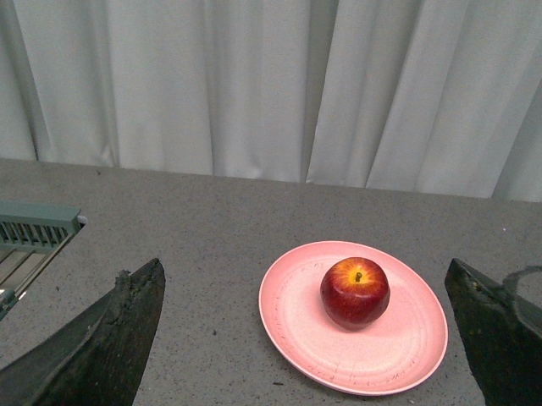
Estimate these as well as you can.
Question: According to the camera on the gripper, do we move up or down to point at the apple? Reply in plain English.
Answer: Down in the wrist-cam view.

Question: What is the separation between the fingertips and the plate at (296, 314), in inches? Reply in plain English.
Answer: Roughly 13.6 inches.

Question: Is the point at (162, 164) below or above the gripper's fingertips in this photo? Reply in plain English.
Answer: In the photo, the point at (162, 164) is above the gripper's fingertips.

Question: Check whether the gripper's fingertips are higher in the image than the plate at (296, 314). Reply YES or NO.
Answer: YES.

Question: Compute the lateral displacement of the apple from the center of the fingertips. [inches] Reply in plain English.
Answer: It's 3.3 inches right.

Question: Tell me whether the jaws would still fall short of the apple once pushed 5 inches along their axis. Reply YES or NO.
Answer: YES

